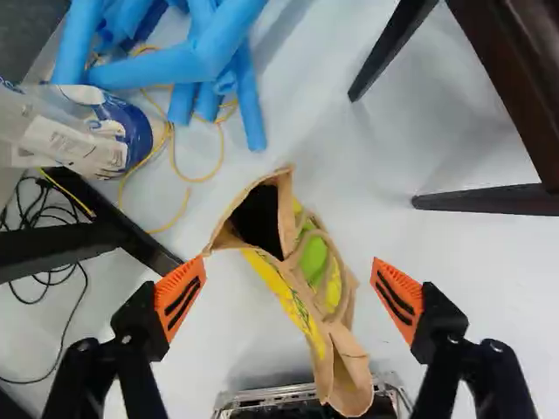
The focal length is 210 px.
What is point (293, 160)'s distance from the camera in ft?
2.153

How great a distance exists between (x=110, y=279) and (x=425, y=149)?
1.101m

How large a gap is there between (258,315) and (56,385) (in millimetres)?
655

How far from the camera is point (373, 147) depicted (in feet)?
2.131

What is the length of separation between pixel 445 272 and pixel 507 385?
2.392 feet

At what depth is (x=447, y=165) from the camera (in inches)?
25.51

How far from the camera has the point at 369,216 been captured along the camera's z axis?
66.2cm

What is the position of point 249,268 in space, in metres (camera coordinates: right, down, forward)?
(-0.122, 0.165, 0.678)

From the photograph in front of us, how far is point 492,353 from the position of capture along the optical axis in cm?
9.6

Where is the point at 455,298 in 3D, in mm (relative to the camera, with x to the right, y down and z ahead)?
(548, 262, 671)

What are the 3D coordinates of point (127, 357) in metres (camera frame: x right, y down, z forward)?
(-0.074, 0.065, 0.096)

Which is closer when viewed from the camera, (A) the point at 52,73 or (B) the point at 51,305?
(A) the point at 52,73

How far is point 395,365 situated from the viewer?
0.689m

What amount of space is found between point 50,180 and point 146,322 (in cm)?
84.1

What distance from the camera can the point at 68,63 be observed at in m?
0.468

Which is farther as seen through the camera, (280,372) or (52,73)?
(280,372)

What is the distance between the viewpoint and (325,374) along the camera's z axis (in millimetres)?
400

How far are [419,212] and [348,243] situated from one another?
0.242m

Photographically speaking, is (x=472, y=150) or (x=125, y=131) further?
(x=472, y=150)

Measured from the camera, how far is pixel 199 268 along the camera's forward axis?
0.561ft

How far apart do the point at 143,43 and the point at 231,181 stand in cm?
49.3
